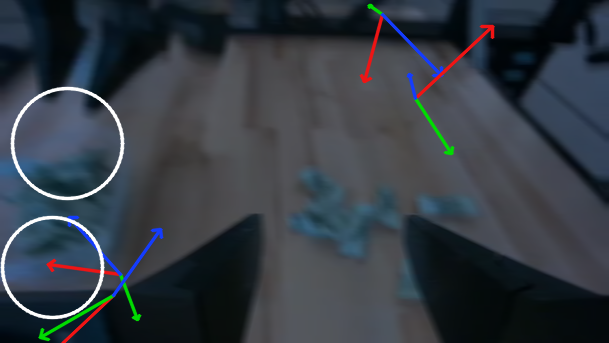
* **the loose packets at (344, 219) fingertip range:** 182 mm
